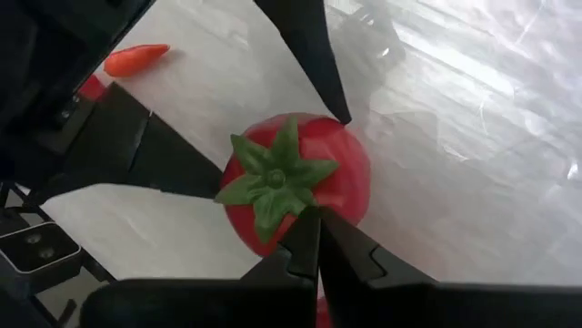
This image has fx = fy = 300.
Query: What's the camera depth reading for the spot at (x=111, y=97) (centimetres)? Roughly is fine. Number only.
Result: 13
Query: Camera distance of the spot at (x=555, y=238) (centimetres)? Roughly is fine. Number only.
Result: 14
Query: i need the depth for the spot at (x=257, y=175)
(Unit: centimetres) Roughly is fine. Number only.
Result: 12
Query: The spot at (x=263, y=114) or the spot at (x=95, y=195): which one is farther away from the camera?
Result: spot at (x=95, y=195)
Query: At what distance from the camera does the spot at (x=19, y=240) appear (centimetres)? Roughly is fine. Number only.
Result: 23
